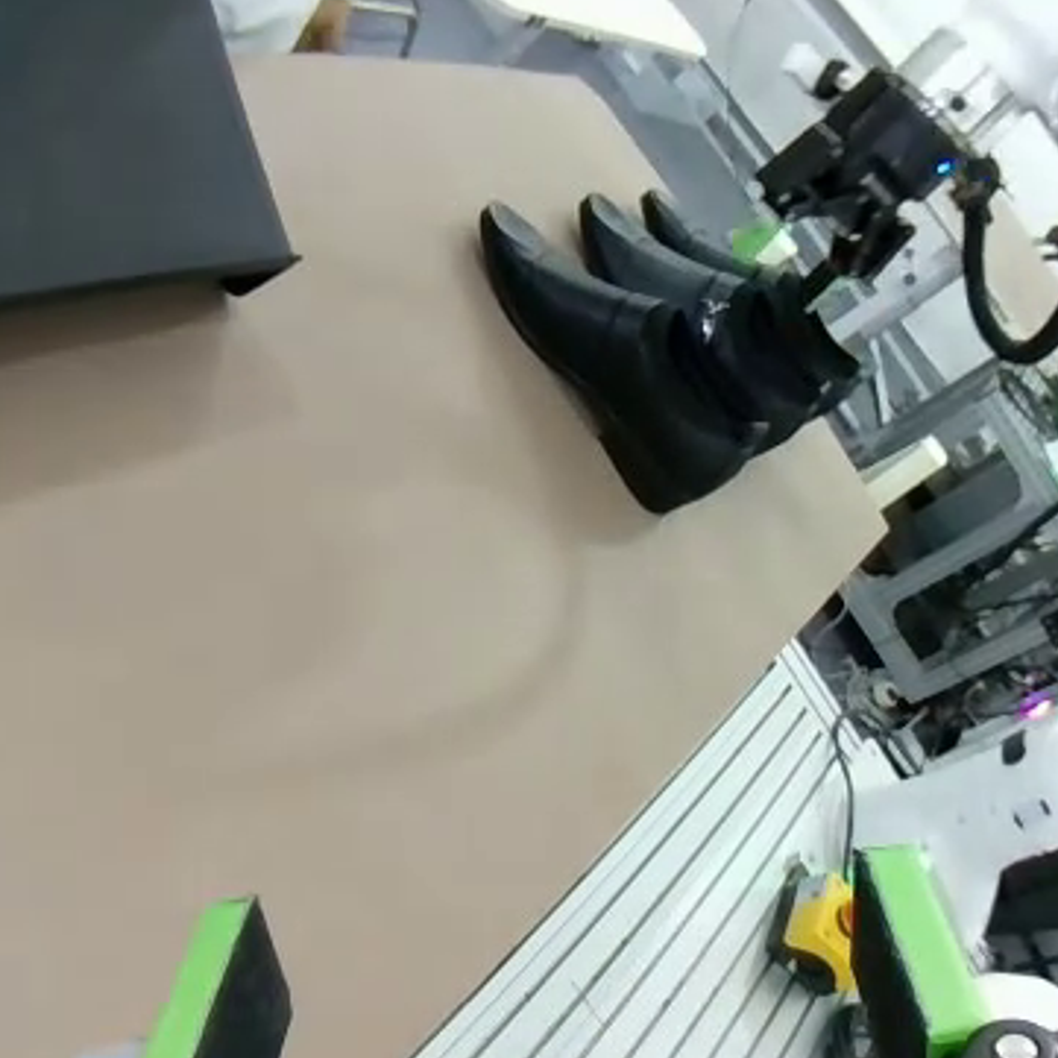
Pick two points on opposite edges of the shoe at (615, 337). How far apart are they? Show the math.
Real size ≈ 9.4 cm
Opposite edges: (560, 377), (663, 304)
Size in the image = √((663 − 560)² + (377 − 304)²) = 126 px
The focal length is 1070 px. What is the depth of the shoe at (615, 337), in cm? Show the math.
Distance from the camera = focal length × real size ÷ size in the image = 1070 × 9.4 ÷ 126 = 79.8 cm
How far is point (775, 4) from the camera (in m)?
3.539
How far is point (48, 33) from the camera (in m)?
0.432
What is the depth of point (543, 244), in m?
0.774
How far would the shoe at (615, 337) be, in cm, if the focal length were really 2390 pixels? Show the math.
Distance from the camera = focal length × real size ÷ size in the image = 2390 × 9.4 ÷ 126 = 178.3 cm
